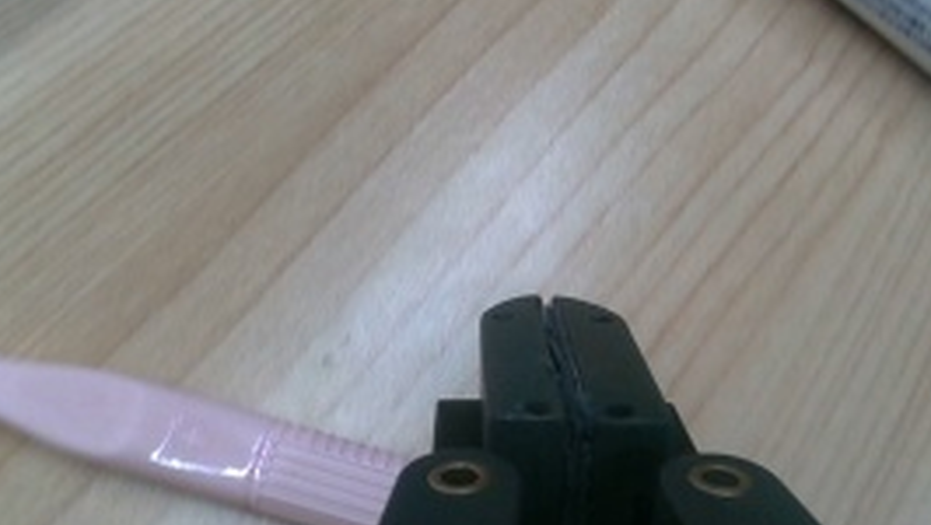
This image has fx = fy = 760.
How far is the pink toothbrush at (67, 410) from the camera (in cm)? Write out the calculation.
Real size ≈ 1.1 cm
Edges: (57, 446), (79, 369)
Size in pixels = √((79 − 57)² + (446 − 369)²) = 80 px
Depth = focal length × real size / size in pixels = 760 × 1.1 / 80 = 10.5 cm
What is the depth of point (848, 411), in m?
0.118
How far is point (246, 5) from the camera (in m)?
0.132
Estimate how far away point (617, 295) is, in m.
0.121
